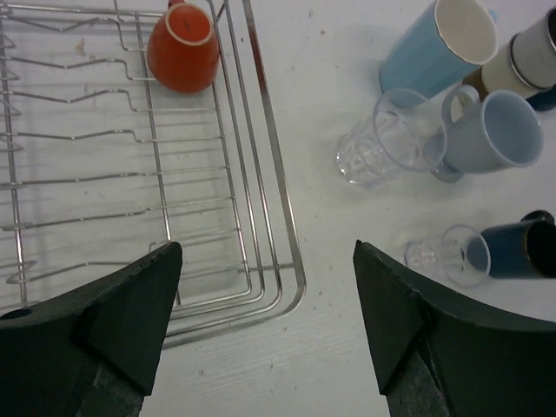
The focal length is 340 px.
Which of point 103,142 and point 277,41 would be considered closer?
point 103,142

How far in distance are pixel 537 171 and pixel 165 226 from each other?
1.699ft

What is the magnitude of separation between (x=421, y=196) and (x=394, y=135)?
9.1 centimetres

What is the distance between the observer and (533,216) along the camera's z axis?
394 millimetres

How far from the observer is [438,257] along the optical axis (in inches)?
15.73

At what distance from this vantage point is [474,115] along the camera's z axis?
1.154 feet

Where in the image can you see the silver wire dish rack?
(261, 175)

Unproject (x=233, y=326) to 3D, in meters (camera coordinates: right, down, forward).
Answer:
(-0.047, 0.107, 0.315)

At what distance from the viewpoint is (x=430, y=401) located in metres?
0.078

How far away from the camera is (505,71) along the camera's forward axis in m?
0.406

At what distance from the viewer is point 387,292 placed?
0.105m

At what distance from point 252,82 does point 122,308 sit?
0.323 metres

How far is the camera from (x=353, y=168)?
14.52 inches

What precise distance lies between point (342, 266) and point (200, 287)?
0.488 ft

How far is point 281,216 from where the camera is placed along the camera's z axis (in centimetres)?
35.1

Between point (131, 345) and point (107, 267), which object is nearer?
point (131, 345)

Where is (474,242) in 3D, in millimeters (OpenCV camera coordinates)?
(233, 38, 409)

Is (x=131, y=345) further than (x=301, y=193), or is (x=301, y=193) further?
(x=301, y=193)
